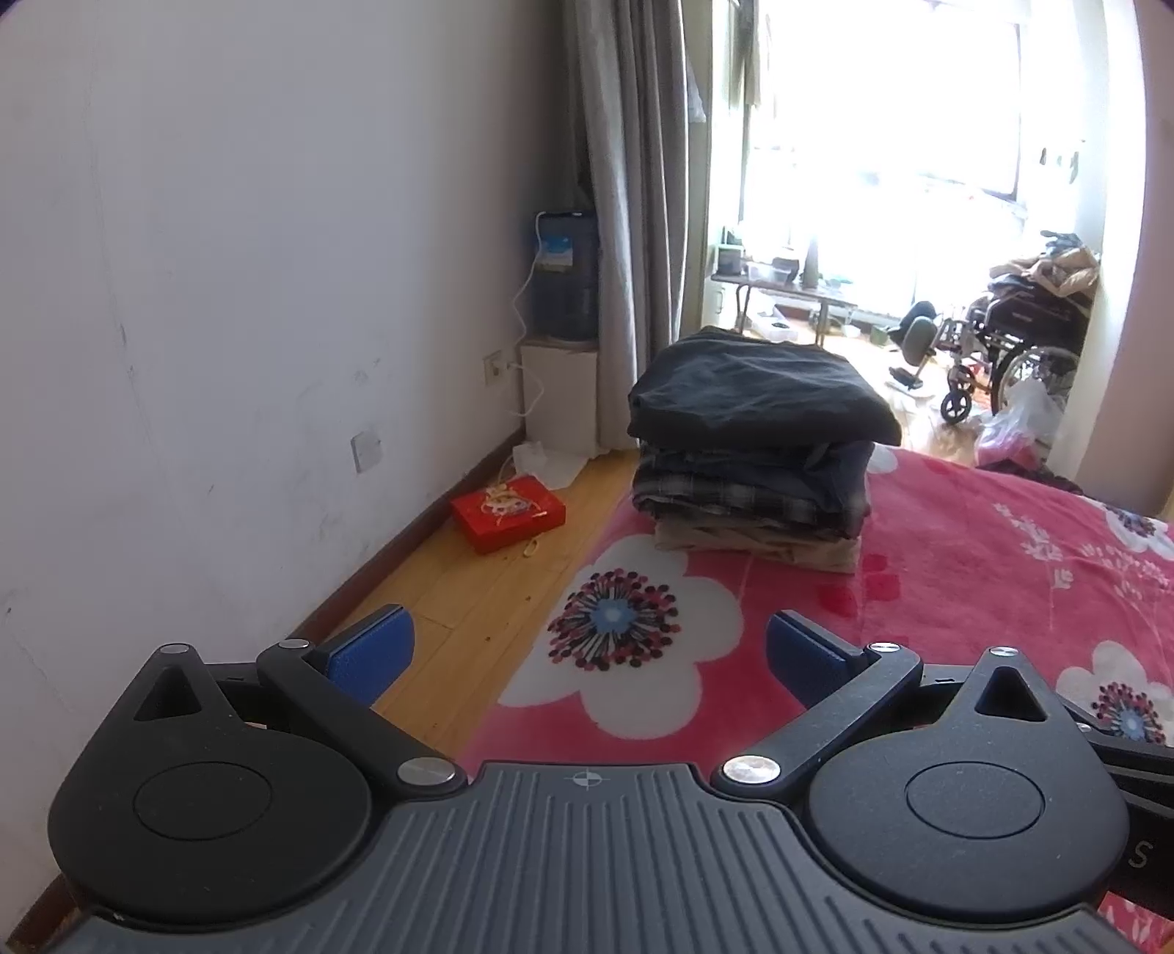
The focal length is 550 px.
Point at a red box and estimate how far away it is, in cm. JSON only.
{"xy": [511, 511], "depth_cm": 136.5}
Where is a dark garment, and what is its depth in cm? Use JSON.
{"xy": [719, 389], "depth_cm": 53.9}
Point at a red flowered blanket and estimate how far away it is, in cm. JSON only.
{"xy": [646, 664], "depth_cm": 45.4}
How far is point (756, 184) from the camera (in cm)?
246.7
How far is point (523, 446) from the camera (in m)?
1.615
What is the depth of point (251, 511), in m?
0.842
